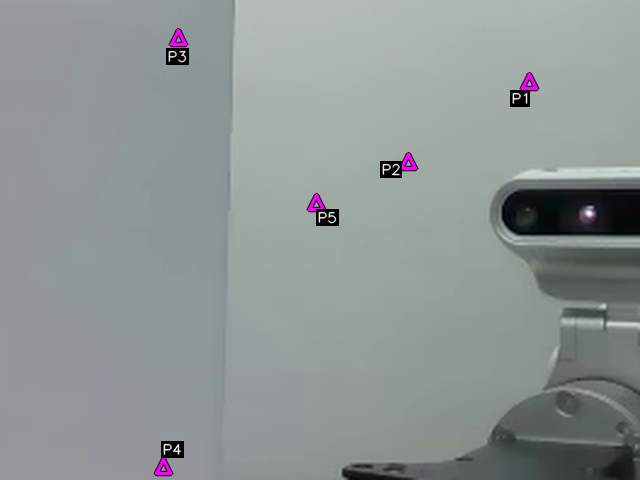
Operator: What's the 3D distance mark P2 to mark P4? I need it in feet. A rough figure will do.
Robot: approximately 5 ft
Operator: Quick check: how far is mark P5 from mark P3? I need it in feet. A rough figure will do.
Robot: approximately 5 ft
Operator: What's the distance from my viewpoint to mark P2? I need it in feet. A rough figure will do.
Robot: approximately 8 ft
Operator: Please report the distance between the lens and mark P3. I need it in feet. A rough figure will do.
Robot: approximately 3 ft
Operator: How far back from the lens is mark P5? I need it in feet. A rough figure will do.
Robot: approximately 8 ft
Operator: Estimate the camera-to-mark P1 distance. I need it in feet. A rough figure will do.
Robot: approximately 8 ft
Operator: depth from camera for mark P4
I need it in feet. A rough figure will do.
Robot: approximately 3 ft
